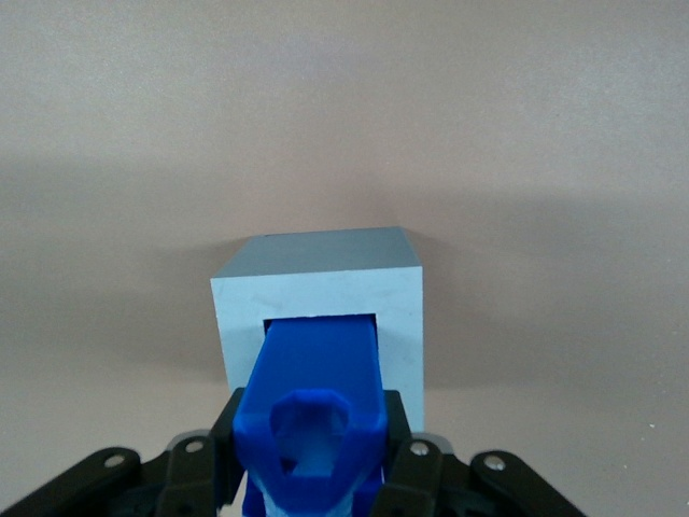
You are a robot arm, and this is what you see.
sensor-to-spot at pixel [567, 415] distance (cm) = 28
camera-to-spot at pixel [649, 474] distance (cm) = 30
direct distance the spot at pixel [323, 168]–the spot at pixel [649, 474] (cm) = 32
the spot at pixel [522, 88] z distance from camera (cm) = 23
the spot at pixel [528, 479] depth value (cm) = 9
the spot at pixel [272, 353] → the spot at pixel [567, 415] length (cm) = 24
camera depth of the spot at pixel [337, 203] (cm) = 24
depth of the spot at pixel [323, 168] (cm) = 24
